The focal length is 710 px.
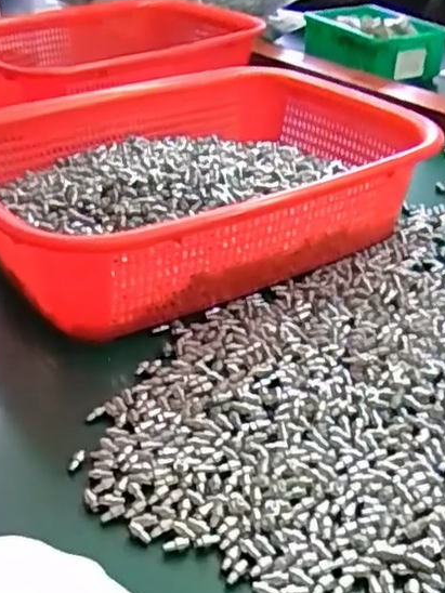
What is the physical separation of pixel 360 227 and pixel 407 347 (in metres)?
0.102

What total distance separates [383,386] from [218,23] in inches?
20.22

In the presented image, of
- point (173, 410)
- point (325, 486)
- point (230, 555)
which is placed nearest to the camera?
point (230, 555)

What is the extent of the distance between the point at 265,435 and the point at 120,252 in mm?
103

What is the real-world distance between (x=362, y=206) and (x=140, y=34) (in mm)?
410

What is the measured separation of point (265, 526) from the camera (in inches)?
10.63

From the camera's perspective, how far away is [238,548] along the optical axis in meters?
0.262

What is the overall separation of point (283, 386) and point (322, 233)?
0.373 feet

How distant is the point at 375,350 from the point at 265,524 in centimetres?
12.3

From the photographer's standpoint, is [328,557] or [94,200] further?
[94,200]

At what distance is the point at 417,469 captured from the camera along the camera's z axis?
11.77 inches

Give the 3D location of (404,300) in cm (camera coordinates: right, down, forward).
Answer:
(10.2, 0.2, 40.2)

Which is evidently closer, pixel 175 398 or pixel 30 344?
pixel 175 398

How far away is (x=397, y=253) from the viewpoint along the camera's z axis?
1.482ft

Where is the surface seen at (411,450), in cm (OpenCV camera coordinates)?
(8.0, 6.5, 30.7)

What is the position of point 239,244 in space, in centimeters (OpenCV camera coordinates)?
(0.9, -2.8, 37.3)

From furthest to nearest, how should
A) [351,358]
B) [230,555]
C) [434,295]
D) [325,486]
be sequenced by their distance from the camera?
[434,295]
[351,358]
[325,486]
[230,555]

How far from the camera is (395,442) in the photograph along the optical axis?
12.25 inches

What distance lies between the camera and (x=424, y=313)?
39.5 centimetres

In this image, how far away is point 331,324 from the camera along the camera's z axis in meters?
0.383

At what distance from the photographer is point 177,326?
0.377 metres

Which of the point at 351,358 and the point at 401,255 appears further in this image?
the point at 401,255

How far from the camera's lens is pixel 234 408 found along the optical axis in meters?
0.323
